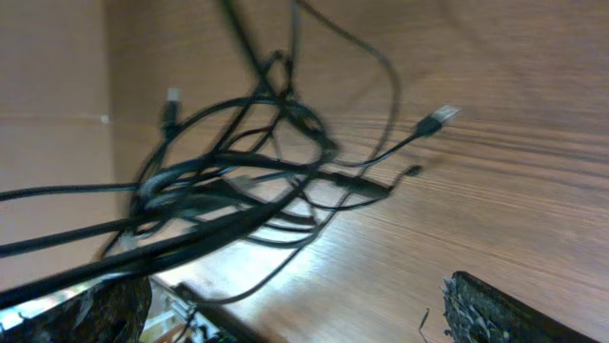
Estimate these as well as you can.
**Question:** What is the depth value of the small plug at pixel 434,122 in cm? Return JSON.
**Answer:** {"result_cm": 27.0}

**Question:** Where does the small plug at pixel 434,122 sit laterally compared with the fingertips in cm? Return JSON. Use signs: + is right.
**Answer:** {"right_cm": 11.5}

